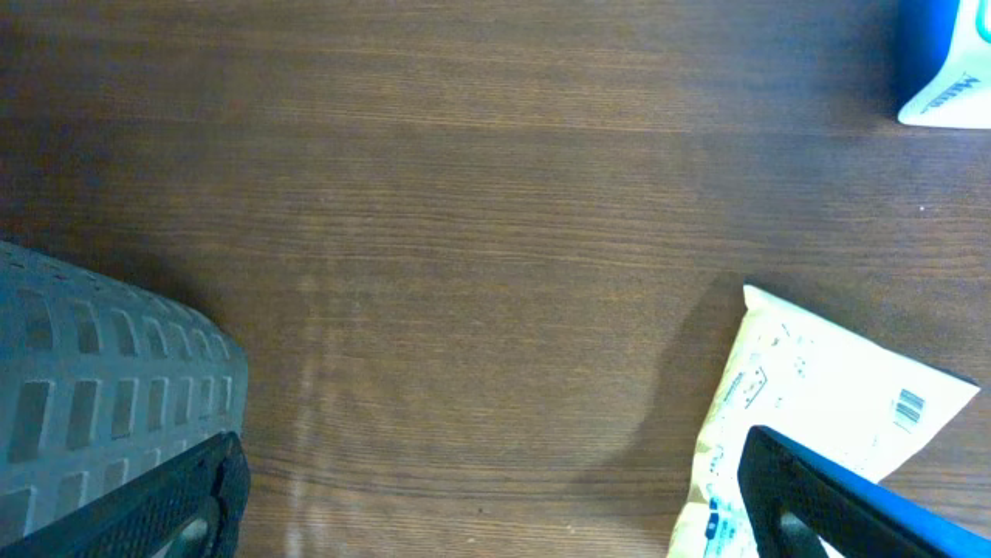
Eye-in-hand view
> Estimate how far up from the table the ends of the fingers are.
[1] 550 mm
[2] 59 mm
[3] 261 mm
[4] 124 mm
[3] 261 mm
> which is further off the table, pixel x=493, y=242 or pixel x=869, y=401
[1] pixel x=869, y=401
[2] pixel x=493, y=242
[1] pixel x=869, y=401
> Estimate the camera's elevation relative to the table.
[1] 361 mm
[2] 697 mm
[1] 361 mm
